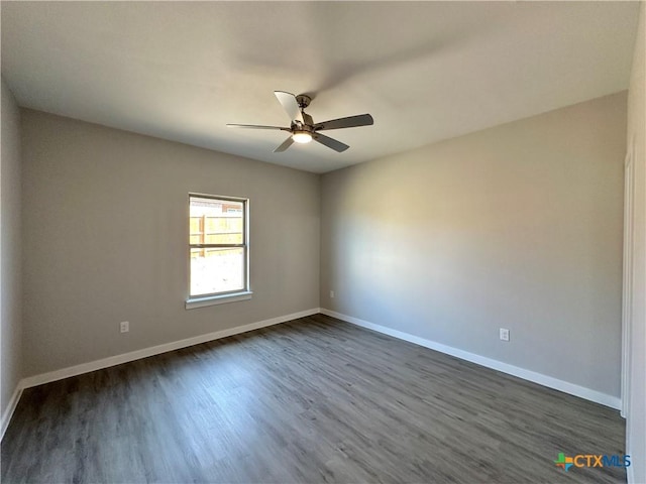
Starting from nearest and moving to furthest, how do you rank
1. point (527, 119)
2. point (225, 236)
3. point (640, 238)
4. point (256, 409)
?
point (640, 238) < point (256, 409) < point (527, 119) < point (225, 236)

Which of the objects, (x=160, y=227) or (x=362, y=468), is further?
(x=160, y=227)

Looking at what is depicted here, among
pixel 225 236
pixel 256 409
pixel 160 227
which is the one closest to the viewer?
pixel 256 409

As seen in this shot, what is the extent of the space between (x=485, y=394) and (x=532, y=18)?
281cm

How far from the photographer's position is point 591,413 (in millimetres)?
2152

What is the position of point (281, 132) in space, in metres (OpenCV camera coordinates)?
(-0.47, -1.24, 3.04)

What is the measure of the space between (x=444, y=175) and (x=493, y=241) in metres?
0.97

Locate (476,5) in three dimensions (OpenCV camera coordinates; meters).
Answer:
(0.81, -1.24, 1.41)

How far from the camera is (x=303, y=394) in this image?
2.43 metres

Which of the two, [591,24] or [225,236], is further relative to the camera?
[225,236]

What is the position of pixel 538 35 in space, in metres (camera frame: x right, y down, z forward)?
(1.29, -1.23, 1.61)

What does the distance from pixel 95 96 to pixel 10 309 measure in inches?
74.4

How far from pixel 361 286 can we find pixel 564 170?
2.82 meters

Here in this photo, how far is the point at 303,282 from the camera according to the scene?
4844 mm

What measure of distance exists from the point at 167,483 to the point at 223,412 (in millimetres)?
647

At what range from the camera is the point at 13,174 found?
227cm

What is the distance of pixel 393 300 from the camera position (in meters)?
3.90

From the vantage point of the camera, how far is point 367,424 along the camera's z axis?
2.05 m

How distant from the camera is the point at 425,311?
11.5 feet

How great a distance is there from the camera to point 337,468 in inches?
64.9

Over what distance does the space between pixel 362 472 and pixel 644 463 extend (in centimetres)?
130

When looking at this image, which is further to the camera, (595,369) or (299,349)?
(299,349)

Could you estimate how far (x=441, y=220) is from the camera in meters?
3.37
